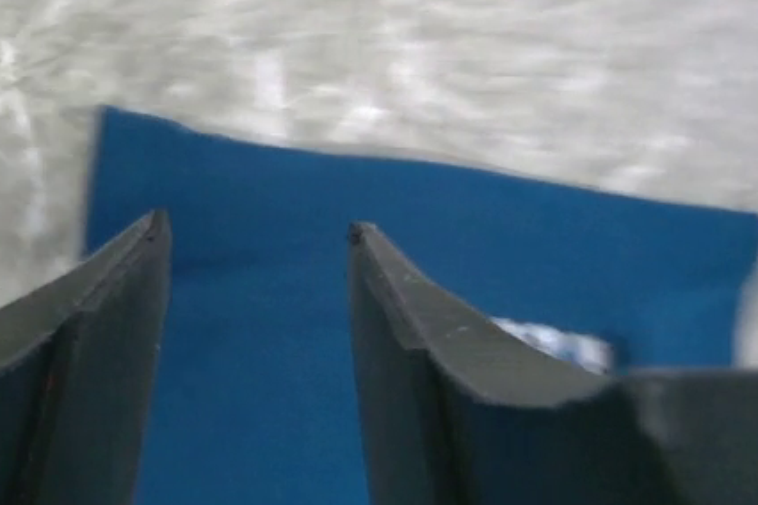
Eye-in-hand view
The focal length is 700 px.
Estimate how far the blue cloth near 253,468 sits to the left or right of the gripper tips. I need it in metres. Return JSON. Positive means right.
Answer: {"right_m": -0.01}
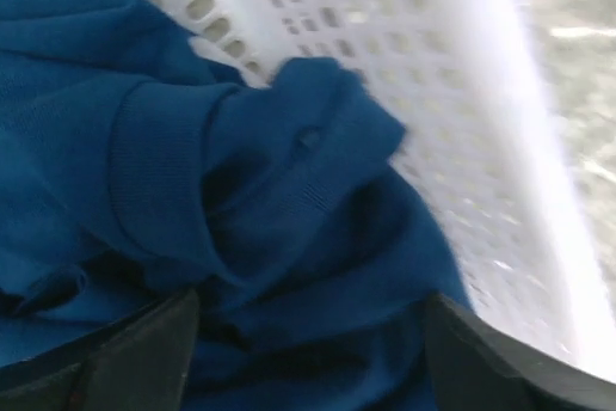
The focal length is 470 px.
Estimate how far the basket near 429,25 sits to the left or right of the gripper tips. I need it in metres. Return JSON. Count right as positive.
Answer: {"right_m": 0.05}
